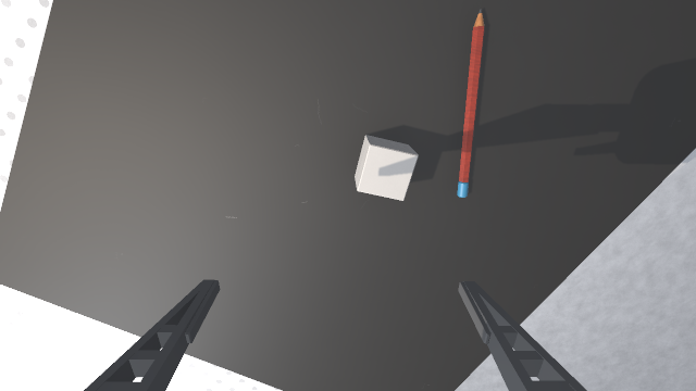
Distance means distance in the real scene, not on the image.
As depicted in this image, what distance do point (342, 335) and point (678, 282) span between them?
192.7 cm

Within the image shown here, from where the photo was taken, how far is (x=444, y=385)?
1.025 ft

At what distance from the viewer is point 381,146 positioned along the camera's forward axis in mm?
194

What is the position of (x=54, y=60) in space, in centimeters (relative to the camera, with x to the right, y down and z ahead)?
(-18.0, -8.3, 19.7)

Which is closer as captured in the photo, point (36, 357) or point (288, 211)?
point (288, 211)

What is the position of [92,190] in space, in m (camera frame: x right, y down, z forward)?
(-0.182, -0.003, 0.228)

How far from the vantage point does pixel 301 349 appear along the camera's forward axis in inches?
11.39

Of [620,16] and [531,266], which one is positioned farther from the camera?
[531,266]

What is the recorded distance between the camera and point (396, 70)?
205mm

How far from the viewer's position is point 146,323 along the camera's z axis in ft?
0.894

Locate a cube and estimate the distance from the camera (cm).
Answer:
(385,167), 19.7 cm

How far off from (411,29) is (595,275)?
1685 mm

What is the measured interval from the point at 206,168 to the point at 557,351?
1.942 meters

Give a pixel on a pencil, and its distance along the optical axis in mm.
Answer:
[471, 104], 208 mm

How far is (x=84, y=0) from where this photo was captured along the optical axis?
0.186 metres

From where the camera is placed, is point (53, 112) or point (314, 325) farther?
point (314, 325)

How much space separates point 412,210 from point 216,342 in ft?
0.681

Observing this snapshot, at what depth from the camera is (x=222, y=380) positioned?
0.304m

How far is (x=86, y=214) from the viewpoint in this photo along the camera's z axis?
0.769 feet
